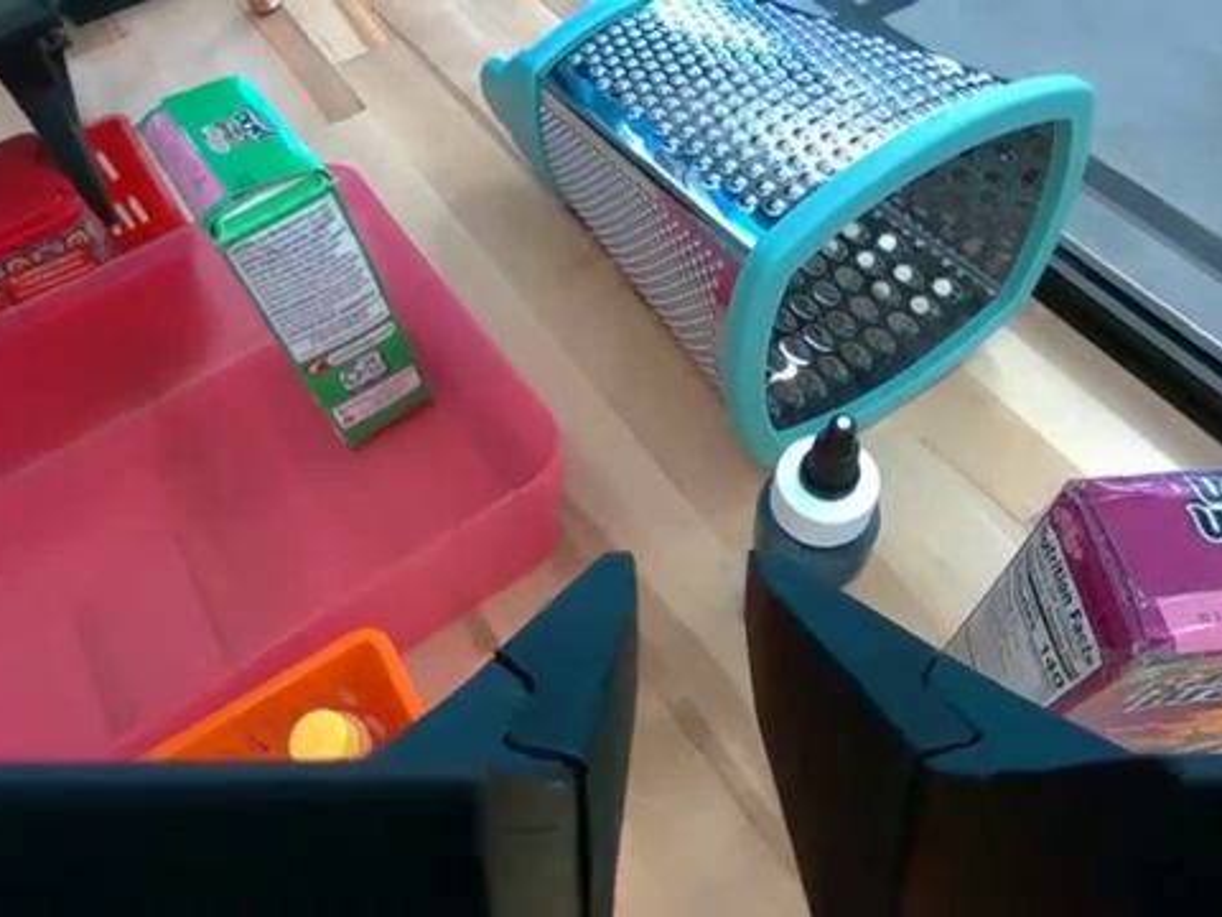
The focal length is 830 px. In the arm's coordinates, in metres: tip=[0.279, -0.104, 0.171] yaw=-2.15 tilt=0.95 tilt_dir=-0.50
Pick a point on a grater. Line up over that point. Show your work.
Grater: at (810, 177)
Spot straight below the gripper: (727, 829)
Gap right in the image ≈ 0.037 m
Gap up in the image ≈ 0.161 m
Image right, in the arm's axes = (cos(yaw), sin(yaw)) = (cos(-2.15), sin(-2.15)) = (-0.547, -0.837)
Image up, in the arm's axes = (-sin(yaw), cos(yaw)) = (0.837, -0.547)
Move = gap right · image right + gap up · image up = 0.037 · (-0.547, -0.837) + 0.161 · (0.837, -0.547) = (0.115, -0.119) m
Target = tip + move = (0.279, -0.104) + (0.115, -0.119) = (0.394, -0.223) m
Length of the move = √(0.115² + (-0.119)²) = 0.165 m
Lined up to begin with (within 0.02 m)? 0.165 ≥ 0.02, so no
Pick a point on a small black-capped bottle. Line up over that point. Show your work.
Small black-capped bottle: at (821, 497)
Spot straight below the gripper: (727, 829)
Gap right in the image ≈ 0.029 m
Gap up in the image ≈ 0.063 m
Image right, in the arm's axes = (cos(yaw), sin(yaw)) = (cos(-2.15), sin(-2.15)) = (-0.547, -0.837)
Image up, in the arm's axes = (-sin(yaw), cos(yaw)) = (0.837, -0.547)
Move = gap right · image right + gap up · image up = 0.029 · (-0.547, -0.837) + 0.063 · (0.837, -0.547) = (0.037, -0.059) m
Target = tip + move = (0.279, -0.104) + (0.037, -0.059) = (0.316, -0.163) m
Length of the move = √(0.037² + (-0.059)²) = 0.070 m
Lined up to begin with (within 0.02 m)? 0.070 ≥ 0.02, so no
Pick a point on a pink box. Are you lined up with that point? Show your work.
Pink box: at (1207, 599)
Spot straight below the gripper: (727, 829)
Gap right in the image ≈ 0.099 m
Gap up in the image ≈ 0.022 m
Image right, in the arm's axes = (cos(yaw), sin(yaw)) = (cos(-2.15), sin(-2.15)) = (-0.547, -0.837)
Image up, in the arm's axes = (-sin(yaw), cos(yaw)) = (0.837, -0.547)
Move = gap right · image right + gap up · image up = 0.099 · (-0.547, -0.837) + 0.022 · (0.837, -0.547) = (-0.036, -0.095) m
Target = tip + move = (0.279, -0.104) + (-0.036, -0.095) = (0.243, -0.199) m
Length of the move = √((-0.036)² + (-0.095)²) = 0.102 m
Lined up (within 0.02 m)? 0.102 ≥ 0.02, so no
